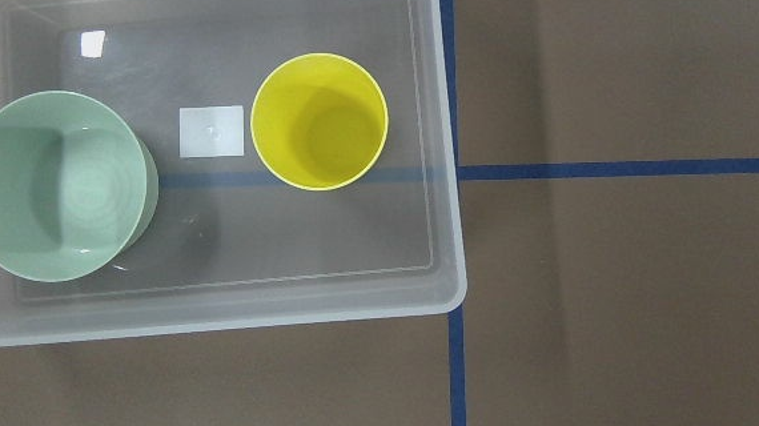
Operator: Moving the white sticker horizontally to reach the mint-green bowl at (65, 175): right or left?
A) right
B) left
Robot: B
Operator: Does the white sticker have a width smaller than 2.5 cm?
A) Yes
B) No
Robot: B
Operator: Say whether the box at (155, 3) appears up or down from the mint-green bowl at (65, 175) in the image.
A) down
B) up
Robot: B
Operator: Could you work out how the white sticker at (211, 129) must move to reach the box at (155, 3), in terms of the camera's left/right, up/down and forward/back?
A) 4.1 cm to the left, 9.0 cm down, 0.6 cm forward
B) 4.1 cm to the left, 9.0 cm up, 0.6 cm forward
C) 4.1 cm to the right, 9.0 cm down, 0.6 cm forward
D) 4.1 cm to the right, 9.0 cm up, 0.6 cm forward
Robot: B
